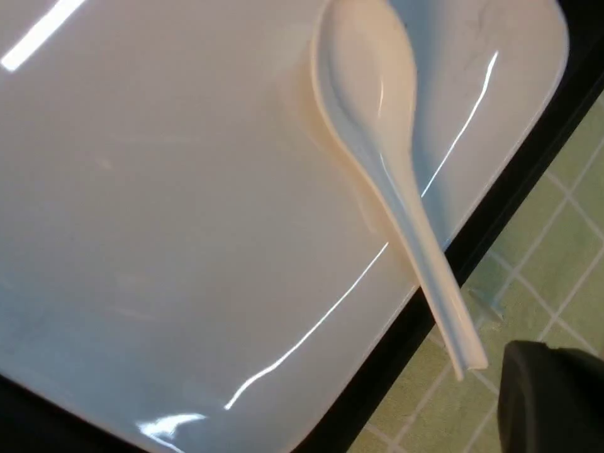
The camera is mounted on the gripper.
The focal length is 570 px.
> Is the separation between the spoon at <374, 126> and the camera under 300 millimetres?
yes
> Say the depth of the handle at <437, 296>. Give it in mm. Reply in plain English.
The handle at <437, 296> sits about 225 millimetres away.
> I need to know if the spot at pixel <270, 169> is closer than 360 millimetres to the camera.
yes
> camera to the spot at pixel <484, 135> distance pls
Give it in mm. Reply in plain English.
It's roughly 235 millimetres from the lens.
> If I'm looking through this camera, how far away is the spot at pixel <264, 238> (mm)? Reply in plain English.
That's 215 millimetres.
